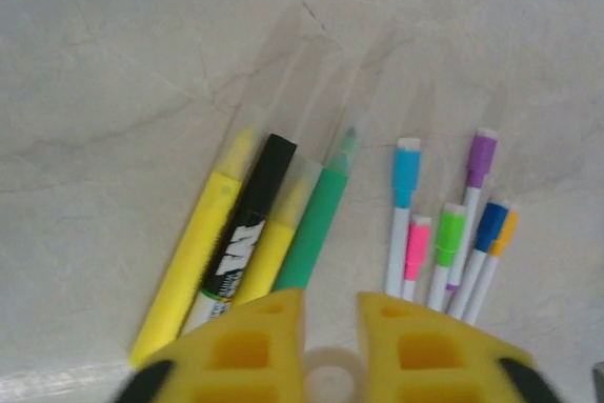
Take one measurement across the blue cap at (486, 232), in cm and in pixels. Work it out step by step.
Actual span ≈ 3.5 cm
Opposite edges: (480, 250), (498, 204)
Apparent span = sqrt((498 - 480)^2 + (250 - 204)^2) = 49 px
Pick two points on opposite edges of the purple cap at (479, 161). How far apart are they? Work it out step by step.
Actual span ≈ 3.9 cm
Opposite edges: (474, 186), (487, 130)
Apparent span = sqrt((487 - 474)^2 + (186 - 130)^2) = 57 px
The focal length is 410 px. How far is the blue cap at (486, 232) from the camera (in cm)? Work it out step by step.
Distance from the camera = focal length * actual span / apparent span = 410 * 3.5 / 49 = 29.3 cm
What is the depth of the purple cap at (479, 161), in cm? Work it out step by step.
Distance from the camera = focal length * actual span / apparent span = 410 * 3.9 / 57 = 28.1 cm
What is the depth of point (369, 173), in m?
0.242
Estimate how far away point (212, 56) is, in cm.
18.9
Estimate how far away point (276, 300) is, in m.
0.085
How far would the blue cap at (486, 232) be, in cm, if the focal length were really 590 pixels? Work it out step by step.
Distance from the camera = focal length * actual span / apparent span = 590 * 3.5 / 49 = 42.1 cm
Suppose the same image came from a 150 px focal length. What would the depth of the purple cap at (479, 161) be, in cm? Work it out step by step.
Distance from the camera = focal length * actual span / apparent span = 150 * 3.9 / 57 = 10.3 cm
